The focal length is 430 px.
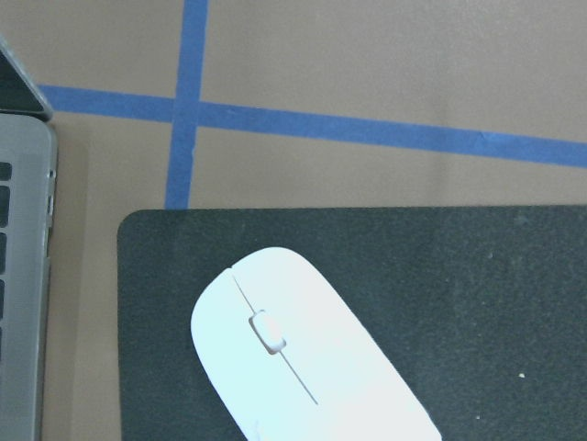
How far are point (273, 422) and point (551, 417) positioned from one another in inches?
4.53

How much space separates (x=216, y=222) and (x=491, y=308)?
0.117 metres

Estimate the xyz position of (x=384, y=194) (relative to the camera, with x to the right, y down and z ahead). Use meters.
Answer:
(0.037, -0.011, 0.173)

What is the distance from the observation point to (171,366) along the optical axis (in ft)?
0.580

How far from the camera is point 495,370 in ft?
0.571

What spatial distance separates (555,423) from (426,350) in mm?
62

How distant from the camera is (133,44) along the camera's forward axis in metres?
0.173

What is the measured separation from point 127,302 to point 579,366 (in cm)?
18.7

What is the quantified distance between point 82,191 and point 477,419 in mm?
188

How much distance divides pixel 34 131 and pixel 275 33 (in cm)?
10.3

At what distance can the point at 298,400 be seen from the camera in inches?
6.18

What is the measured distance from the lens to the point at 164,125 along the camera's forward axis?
174mm

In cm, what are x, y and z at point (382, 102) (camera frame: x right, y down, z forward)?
(3.6, -4.8, 17.2)

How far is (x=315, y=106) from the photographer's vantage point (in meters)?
0.173

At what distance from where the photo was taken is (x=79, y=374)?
0.584ft

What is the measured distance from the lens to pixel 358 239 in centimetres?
17.4

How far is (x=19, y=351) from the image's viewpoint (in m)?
0.169

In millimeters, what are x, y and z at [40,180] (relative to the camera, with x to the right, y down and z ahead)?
(-100, -16, 168)
